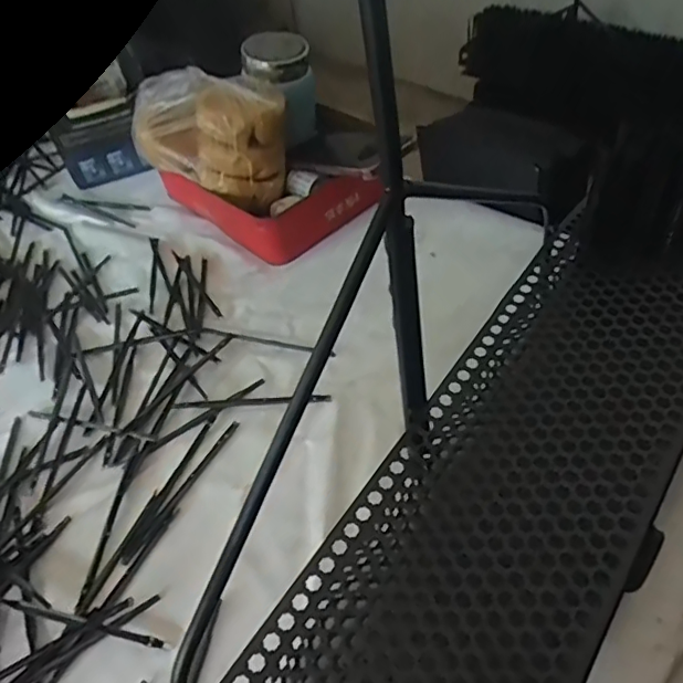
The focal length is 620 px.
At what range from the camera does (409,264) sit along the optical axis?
1.065ft

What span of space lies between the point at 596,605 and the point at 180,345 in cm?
39.8

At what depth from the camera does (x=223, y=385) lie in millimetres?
535

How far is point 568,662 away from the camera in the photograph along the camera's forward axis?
0.963 ft

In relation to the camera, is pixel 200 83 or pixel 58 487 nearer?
pixel 58 487

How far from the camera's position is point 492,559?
12.98 inches

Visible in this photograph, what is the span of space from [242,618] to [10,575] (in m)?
0.170

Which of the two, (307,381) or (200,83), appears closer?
(307,381)

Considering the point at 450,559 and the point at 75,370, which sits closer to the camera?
the point at 450,559

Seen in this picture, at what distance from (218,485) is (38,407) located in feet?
0.642

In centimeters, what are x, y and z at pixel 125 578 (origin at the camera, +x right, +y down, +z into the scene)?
(-15.1, 16.6, 43.2)

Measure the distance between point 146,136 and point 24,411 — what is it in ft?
1.050

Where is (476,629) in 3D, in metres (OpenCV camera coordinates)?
(0.067, 0.143, 0.306)

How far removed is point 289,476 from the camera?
1.557 ft

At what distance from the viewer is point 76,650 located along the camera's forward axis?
401 mm

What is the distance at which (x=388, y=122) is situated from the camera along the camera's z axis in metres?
0.257

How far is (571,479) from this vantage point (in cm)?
35.3

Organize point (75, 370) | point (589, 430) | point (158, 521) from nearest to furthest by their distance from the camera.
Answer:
point (589, 430) → point (158, 521) → point (75, 370)

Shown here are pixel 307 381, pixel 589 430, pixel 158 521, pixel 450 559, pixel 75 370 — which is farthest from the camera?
pixel 75 370

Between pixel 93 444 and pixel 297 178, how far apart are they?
1.154 ft

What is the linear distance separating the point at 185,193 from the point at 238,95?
0.463 ft

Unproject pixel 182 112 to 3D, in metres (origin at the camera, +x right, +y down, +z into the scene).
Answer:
(-0.166, -0.240, 0.645)

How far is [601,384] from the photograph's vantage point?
39.4 centimetres
